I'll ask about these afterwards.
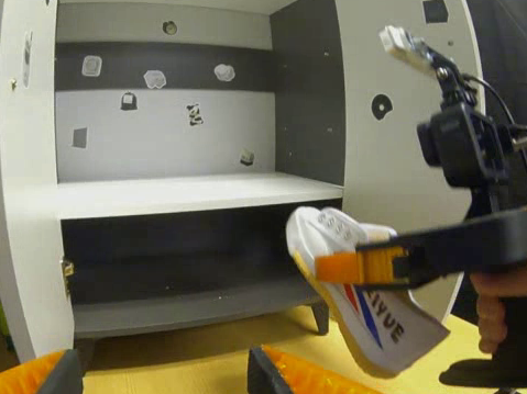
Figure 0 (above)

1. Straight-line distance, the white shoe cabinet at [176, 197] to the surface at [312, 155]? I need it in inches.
12.0
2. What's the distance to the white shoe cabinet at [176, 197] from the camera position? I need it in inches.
19.8
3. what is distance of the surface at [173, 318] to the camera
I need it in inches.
18.5
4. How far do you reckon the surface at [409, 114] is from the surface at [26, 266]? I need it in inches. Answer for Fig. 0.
19.2
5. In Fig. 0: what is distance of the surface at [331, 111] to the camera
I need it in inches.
24.5
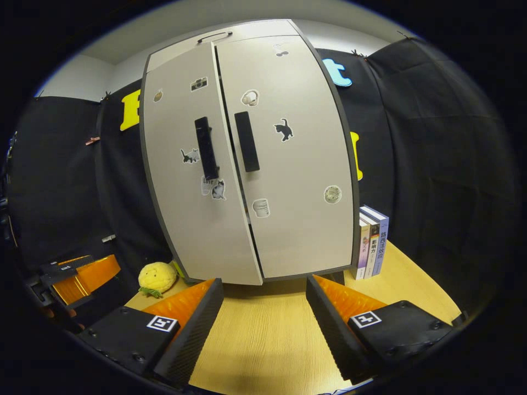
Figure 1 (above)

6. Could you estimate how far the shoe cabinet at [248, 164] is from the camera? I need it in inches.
14.4
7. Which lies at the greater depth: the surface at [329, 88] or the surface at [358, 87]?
surface at [358, 87]
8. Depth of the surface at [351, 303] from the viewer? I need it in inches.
3.2
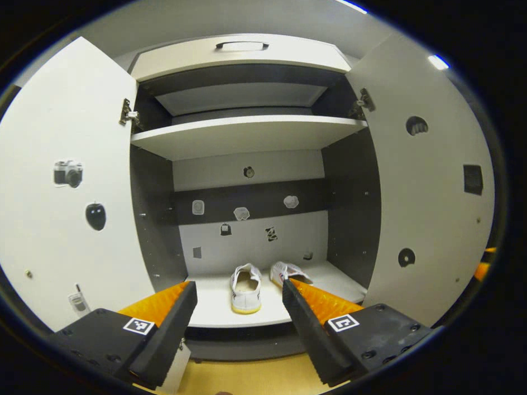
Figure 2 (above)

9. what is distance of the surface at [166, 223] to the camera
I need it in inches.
16.4
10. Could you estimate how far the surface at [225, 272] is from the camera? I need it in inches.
20.8
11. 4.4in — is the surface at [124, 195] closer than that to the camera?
No.
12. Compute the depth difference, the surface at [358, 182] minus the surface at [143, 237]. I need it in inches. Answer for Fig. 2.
4.0
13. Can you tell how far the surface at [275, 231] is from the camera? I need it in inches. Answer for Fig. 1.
16.3
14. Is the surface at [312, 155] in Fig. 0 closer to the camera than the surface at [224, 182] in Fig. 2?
No.
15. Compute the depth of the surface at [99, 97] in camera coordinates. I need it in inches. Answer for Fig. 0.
24.8
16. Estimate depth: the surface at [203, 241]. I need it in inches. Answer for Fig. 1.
16.8
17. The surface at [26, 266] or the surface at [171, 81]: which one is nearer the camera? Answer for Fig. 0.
surface at [26, 266]
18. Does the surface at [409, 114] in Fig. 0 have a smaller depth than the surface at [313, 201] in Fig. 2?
Yes.
